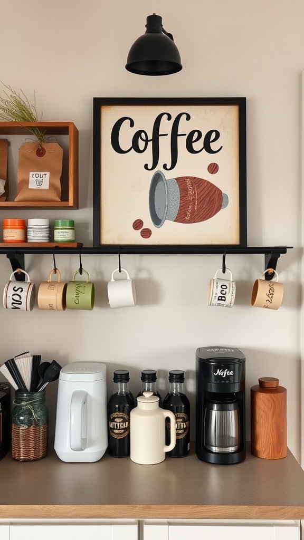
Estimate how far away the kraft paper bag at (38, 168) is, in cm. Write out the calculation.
Edges: (35, 142), (35, 201)
True span ~ 20.4 cm
Span in the image = 201 - 142 = 59 px
Focal length ~ 480 px
Depth = focal length * true span / span in the image = 480 * 20.4 / 59 = 166.0 cm
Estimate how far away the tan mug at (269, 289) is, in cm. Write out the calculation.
Edges: (269, 268), (268, 309)
True span ~ 13.7 cm
Span in the image = sqrt((269 - 268)**2 + (309 - 268)**2) = 41 px
Depth = focal length * true span / span in the image = 480 * 13.7 / 41 = 160.4 cm
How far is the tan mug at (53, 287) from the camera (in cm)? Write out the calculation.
Edges: (54, 268), (54, 310)
True span ~ 14.6 cm
Span in the image = 310 - 268 = 42 px
Depth = focal length * true span / span in the image = 480 * 14.6 / 42 = 166.9 cm
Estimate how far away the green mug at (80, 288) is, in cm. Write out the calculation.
Edges: (79, 268), (79, 310)
True span ~ 14.0 cm
Span in the image = 310 - 268 = 42 px
Depth = focal length * true span / span in the image = 480 * 14.0 / 42 = 160.0 cm
